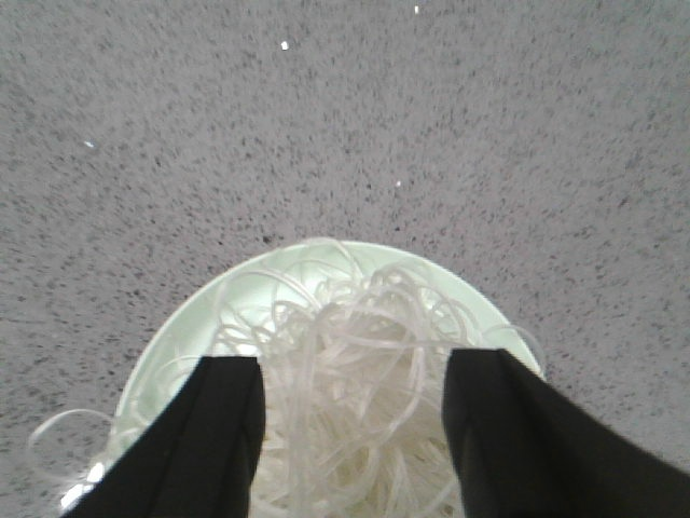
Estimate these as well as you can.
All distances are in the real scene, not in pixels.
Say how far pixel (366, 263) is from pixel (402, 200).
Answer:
0.056 metres
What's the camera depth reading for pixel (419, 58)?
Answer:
0.347 metres
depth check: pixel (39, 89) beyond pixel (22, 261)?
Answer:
yes
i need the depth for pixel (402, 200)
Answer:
0.294 metres
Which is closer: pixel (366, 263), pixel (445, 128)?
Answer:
pixel (366, 263)
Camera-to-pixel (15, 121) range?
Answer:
0.316 metres
